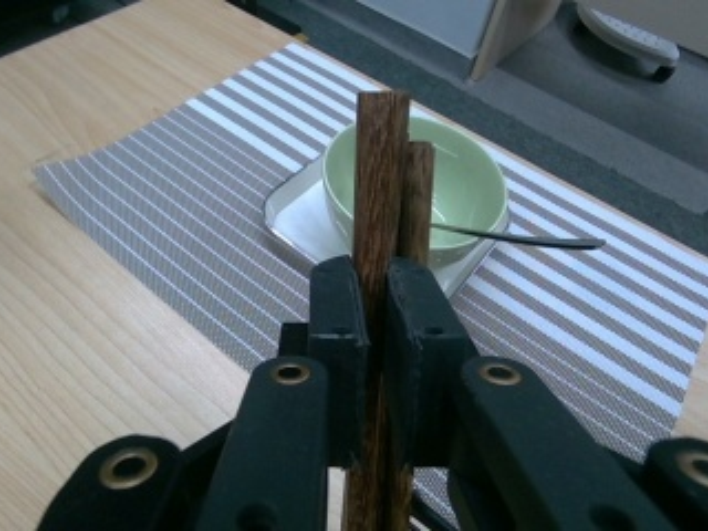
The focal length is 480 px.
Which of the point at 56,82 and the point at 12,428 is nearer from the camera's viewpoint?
the point at 12,428

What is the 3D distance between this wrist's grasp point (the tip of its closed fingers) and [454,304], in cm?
24.0

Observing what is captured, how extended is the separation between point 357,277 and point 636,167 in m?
1.550

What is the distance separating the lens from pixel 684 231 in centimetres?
127.2

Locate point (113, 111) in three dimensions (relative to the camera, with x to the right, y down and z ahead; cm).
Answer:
(-21.4, -13.7, 41.5)

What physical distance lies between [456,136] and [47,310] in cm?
30.2

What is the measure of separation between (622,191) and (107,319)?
1.377 metres

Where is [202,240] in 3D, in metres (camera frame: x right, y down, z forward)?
(-0.111, -0.019, 0.346)

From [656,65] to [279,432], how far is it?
2.092 m

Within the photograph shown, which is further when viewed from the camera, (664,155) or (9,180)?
(664,155)

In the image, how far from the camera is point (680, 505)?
0.055 metres

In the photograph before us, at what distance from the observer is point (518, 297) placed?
35.3 cm

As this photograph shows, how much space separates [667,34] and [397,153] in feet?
4.695

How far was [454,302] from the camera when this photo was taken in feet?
1.127

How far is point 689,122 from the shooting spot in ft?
5.116

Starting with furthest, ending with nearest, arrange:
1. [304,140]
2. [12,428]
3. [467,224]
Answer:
[304,140] → [467,224] → [12,428]

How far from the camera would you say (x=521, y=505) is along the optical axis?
5.4 cm

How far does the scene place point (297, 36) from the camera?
1581mm

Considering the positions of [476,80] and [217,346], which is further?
[476,80]

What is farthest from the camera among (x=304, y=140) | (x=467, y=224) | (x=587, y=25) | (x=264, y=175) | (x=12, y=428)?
(x=587, y=25)

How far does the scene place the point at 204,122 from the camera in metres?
0.418

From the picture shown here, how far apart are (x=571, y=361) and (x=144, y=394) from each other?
0.274 metres

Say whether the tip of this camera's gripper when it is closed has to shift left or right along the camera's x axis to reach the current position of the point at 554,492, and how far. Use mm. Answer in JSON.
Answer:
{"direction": "right", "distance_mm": 18}

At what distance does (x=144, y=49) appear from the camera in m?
0.472

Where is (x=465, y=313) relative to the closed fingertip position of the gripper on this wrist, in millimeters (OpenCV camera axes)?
(75, 27, 226)

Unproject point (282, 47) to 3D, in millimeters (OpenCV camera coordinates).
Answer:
(-76, -229, 501)

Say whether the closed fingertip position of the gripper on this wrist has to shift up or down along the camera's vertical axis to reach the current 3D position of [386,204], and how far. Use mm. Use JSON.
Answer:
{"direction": "up", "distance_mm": 18}
